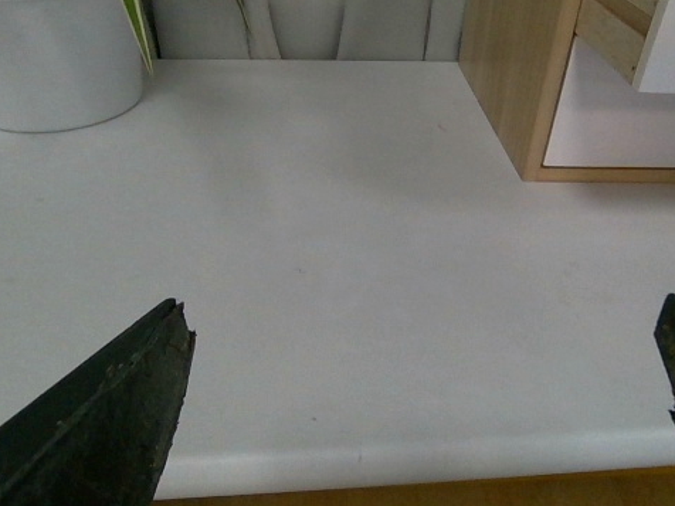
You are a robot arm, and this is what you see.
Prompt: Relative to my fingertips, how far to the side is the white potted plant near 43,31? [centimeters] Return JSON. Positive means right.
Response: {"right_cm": -25.4}

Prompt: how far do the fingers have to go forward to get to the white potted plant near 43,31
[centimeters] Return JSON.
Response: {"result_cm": 36.3}

